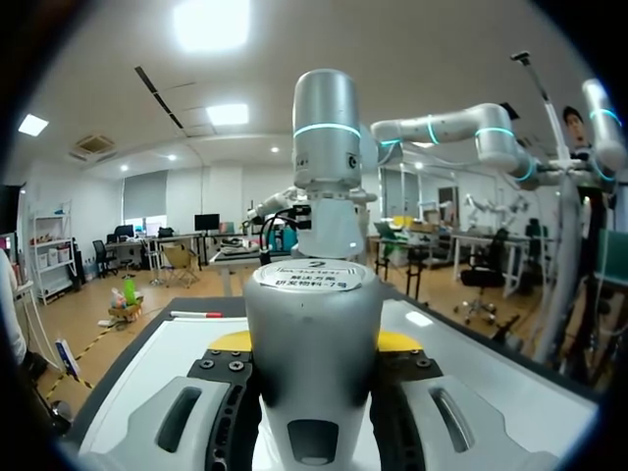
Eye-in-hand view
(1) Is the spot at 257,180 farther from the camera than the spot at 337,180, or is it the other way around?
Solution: The spot at 257,180.
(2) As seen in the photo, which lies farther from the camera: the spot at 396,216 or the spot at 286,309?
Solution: The spot at 396,216.
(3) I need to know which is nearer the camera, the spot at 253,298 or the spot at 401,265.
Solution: The spot at 253,298.
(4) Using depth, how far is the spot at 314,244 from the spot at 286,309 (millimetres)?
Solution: Approximately 205mm.
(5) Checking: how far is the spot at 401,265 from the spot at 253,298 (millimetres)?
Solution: Approximately 4060mm.
